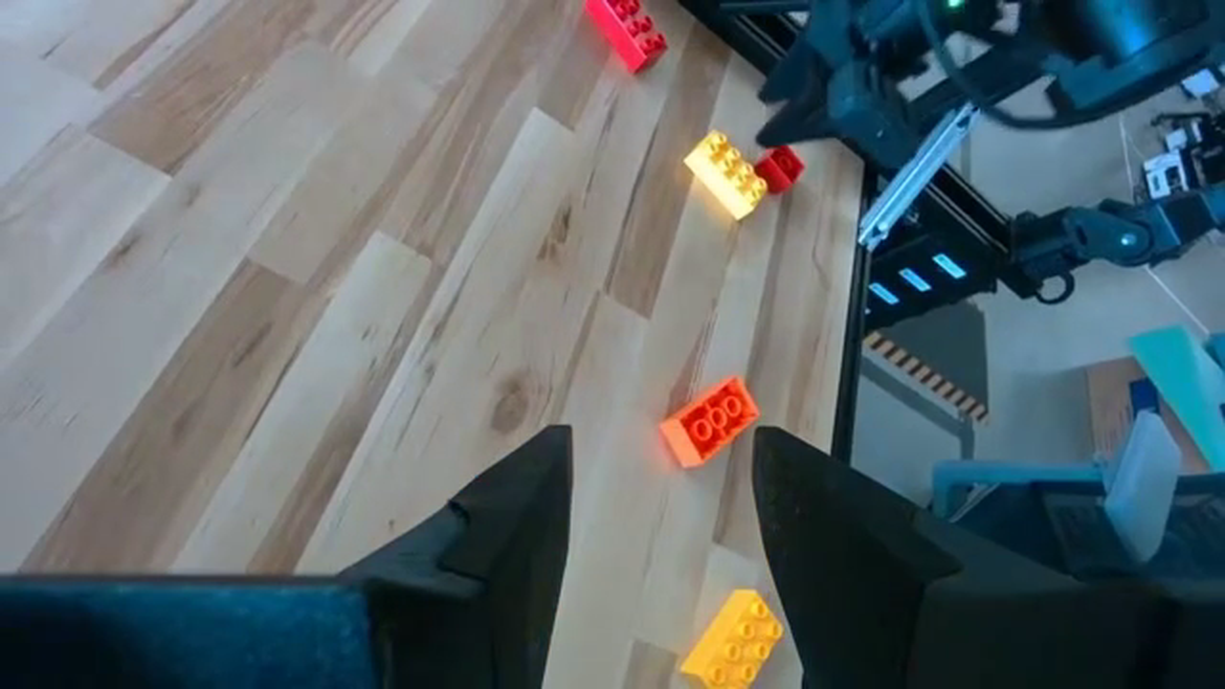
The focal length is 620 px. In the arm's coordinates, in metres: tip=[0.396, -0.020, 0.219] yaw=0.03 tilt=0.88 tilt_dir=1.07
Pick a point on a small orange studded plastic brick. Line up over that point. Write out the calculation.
Small orange studded plastic brick: pixel (703, 427)
Spot straight below the gripper: (388, 546)
Offset right in the image ≈ 0.178 m
Offset up in the image ≈ 0.077 m
Image right, in the arm's axes = (cos(yaw), sin(yaw)) = (cos(0.03), sin(0.03)) = (1.000, 0.030)
Image up, in the arm's axes = (-sin(yaw), cos(yaw)) = (-0.030, 1.000)
Move = offset right * image right + offset up * image up = 0.178 * (1.000, 0.030) + 0.077 * (-0.030, 1.000) = (0.176, 0.082) m
Target = tip + move = (0.396, -0.020) + (0.176, 0.082) = (0.572, 0.062) m
Length of the move = sqrt(0.176^2 + 0.082^2) = 0.194 m
Lined up before moving (within 0.02 m)? 0.194 >= 0.02, so no
